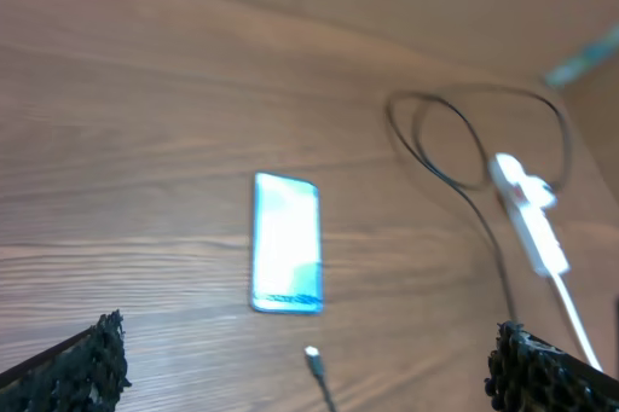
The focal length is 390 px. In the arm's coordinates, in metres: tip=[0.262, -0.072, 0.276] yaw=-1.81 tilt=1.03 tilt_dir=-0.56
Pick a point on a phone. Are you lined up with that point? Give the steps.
Phone: pixel (287, 273)
Where the gripper would land, going straight down: (148, 392)
Offset right in the picture: about 0.116 m
Offset up in the picture: about 0.119 m
Picture right, in the arm's axes = (cos(yaw), sin(yaw)) = (cos(-1.81), sin(-1.81)) = (-0.237, -0.972)
Picture up, in the arm's axes = (-sin(yaw), cos(yaw)) = (0.972, -0.237)
Move = offset right * picture right + offset up * picture up = 0.116 * (-0.237, -0.972) + 0.119 * (0.972, -0.237) = (0.088, -0.141) m
Target = tip + move = (0.262, -0.072) + (0.088, -0.141) = (0.350, -0.213) m
Distance to move = sqrt(0.088^2 + (-0.141)^2) = 0.166 m
Lined up (within 0.02 m)? 0.166 >= 0.02, so no
